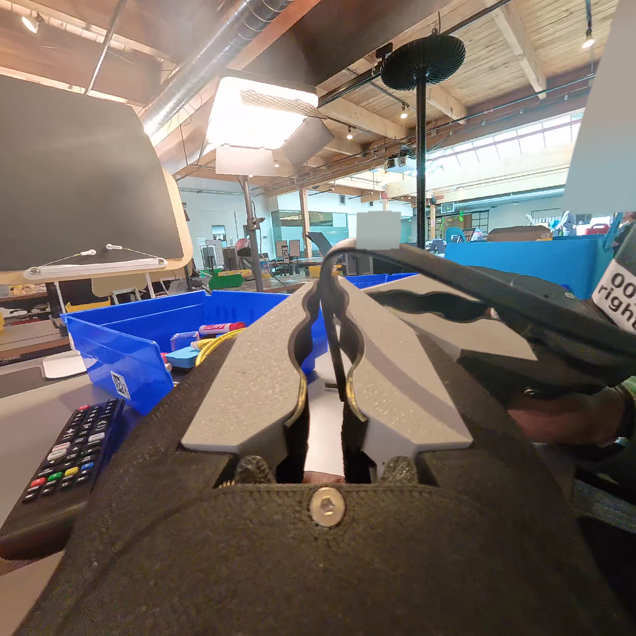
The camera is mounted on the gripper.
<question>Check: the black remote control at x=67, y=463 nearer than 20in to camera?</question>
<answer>Yes</answer>
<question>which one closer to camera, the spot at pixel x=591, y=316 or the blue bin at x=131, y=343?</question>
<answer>The spot at pixel x=591, y=316</answer>
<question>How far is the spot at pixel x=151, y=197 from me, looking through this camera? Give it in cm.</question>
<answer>62.9cm</answer>
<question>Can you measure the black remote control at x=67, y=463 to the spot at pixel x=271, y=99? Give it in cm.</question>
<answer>64.5cm</answer>
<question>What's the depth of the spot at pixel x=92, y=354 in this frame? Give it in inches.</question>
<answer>14.5in</answer>
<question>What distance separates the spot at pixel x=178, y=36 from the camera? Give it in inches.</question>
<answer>117.0in</answer>
